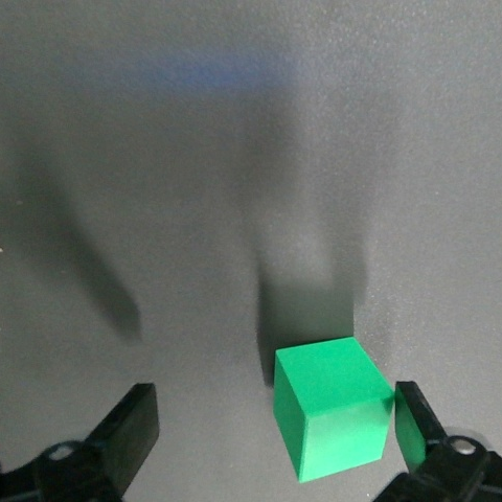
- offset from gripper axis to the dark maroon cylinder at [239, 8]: not in the image
